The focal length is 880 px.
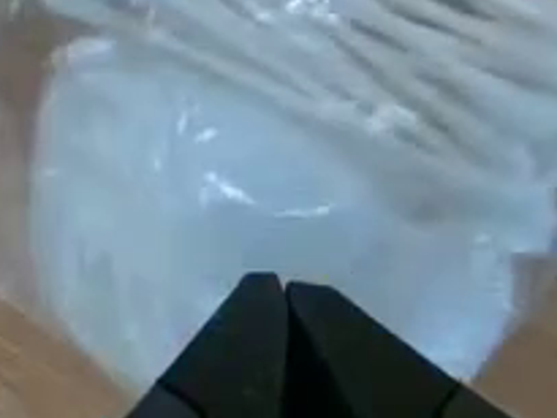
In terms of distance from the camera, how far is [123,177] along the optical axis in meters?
0.148

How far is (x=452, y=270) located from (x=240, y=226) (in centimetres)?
3.4

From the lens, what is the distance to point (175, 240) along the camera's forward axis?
0.148 meters

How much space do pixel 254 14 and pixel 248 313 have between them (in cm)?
5.9

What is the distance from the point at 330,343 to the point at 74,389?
3.73 inches

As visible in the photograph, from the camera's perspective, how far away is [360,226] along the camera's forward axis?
0.138 meters

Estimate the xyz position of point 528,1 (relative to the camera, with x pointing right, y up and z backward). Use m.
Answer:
(0.034, 0.029, -0.123)

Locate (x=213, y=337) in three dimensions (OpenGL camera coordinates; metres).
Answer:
(-0.007, -0.012, -0.086)

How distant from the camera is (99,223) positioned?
0.153m

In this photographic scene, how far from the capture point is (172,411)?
0.229 feet

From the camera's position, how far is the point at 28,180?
0.157 metres

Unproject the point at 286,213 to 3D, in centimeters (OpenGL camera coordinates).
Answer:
(0.1, -0.1, -14.1)

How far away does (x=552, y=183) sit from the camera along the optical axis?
12.9cm

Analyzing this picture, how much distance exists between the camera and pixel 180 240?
0.484ft

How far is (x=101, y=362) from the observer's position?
0.531 ft

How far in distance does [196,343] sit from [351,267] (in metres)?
0.059

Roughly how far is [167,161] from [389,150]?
3.7 centimetres

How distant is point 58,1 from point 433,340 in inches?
3.25
